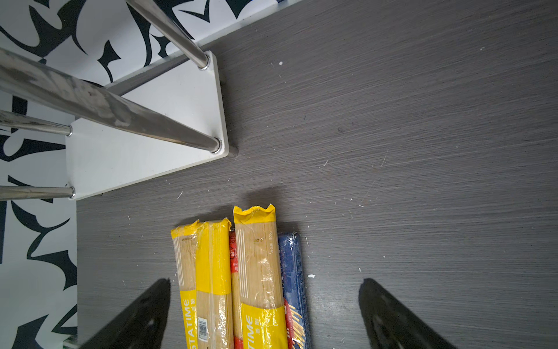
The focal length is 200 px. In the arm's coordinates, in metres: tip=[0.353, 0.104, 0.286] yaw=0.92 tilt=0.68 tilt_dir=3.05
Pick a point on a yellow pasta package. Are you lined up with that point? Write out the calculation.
Yellow pasta package: at (200, 239)
Going straight down, the gripper lands at: (332, 222)
Gap right in the picture ≈ -0.258 m
Gap up in the picture ≈ -0.042 m
Picture right, in the arm's axes = (cos(yaw), sin(yaw)) = (cos(0.92), sin(0.92)) = (0.606, 0.796)
Picture up, in the arm's axes = (-sin(yaw), cos(yaw)) = (-0.796, 0.606)
Move = gap right × picture right + gap up × picture up = -0.258 × (0.606, 0.796) + (-0.042) × (-0.796, 0.606) = (-0.123, -0.231) m
Goal = tip + move = (0.353, 0.104) + (-0.123, -0.231) = (0.230, -0.127) m
Length of the move = √((-0.123)² + (-0.231)²) = 0.262 m
Lined up (within 0.02 m)? 0.262 ≥ 0.02, so no
